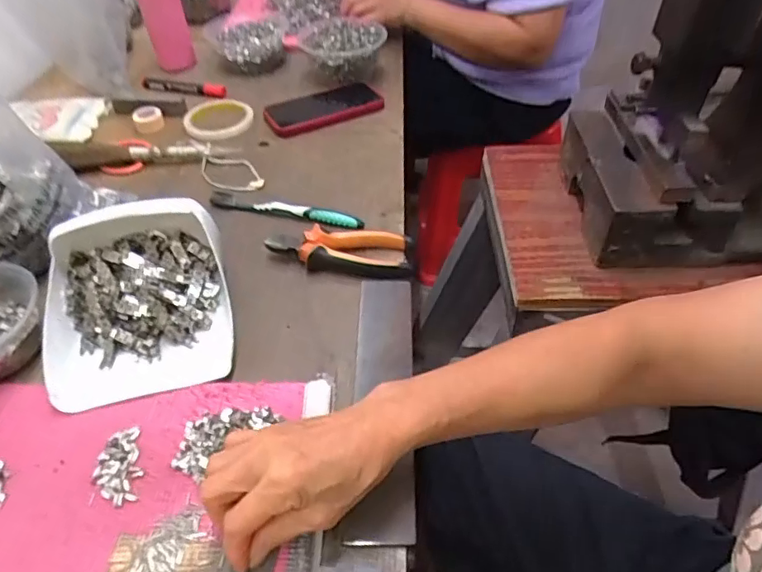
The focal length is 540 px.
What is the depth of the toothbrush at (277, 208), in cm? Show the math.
Edge pixels: (210, 197), (364, 223)
Physical size across the line of sight ≈ 17.8 cm
Size in the image = sqrt((364 - 210)^2 + (223 - 197)^2) = 156 px
Distance from the camera = focal length * physical size / size in the image = 540 * 17.8 / 156 = 61.6 cm
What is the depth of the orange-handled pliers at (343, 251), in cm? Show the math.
Edge pixels: (264, 243), (410, 258)
Physical size across the line of sight ≈ 15.3 cm
Size in the image = sqrt((410 - 264)^2 + (258 - 243)^2) = 147 px
Distance from the camera = focal length * physical size / size in the image = 540 * 15.3 / 147 = 56.2 cm
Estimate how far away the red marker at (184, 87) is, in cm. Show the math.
Edge pixels: (142, 83), (226, 92)
Physical size across the line of sight ≈ 13.2 cm
Size in the image = sqrt((226 - 142)^2 + (92 - 83)^2) = 84 px
Distance from the camera = focal length * physical size / size in the image = 540 * 13.2 / 84 = 84.9 cm
